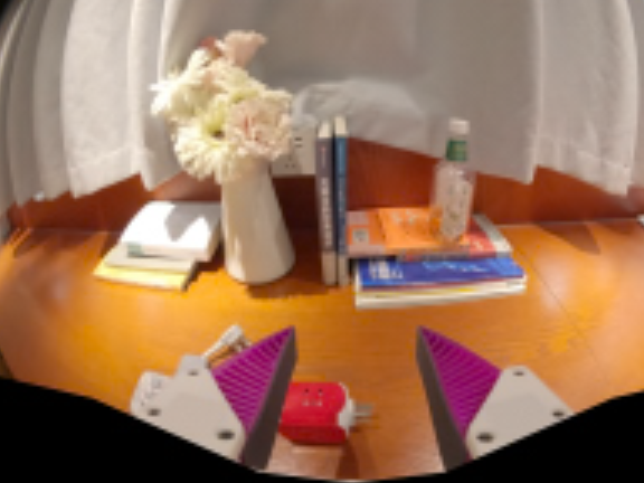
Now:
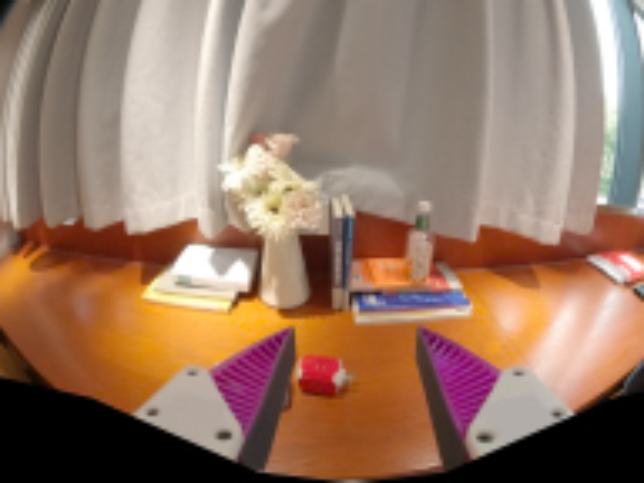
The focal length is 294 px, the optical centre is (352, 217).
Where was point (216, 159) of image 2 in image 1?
[151, 79]
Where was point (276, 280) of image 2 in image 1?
[239, 242]
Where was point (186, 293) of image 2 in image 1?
[137, 266]
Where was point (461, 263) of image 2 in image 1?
[503, 216]
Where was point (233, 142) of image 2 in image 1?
[169, 51]
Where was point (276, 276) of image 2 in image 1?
[239, 237]
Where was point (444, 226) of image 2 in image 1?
[488, 158]
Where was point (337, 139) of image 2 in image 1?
[325, 41]
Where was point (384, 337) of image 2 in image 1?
[399, 330]
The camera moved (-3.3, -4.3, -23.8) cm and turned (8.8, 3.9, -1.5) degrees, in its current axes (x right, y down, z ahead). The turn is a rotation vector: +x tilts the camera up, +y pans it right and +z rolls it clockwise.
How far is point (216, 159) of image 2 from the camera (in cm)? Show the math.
Match in image 1: (151, 79)
Lens distortion: too large to triangulate
Depth ≈ 58.7 cm
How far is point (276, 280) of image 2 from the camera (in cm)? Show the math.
Match in image 1: (239, 242)
Lens distortion: too large to triangulate
Depth ≈ 65.6 cm
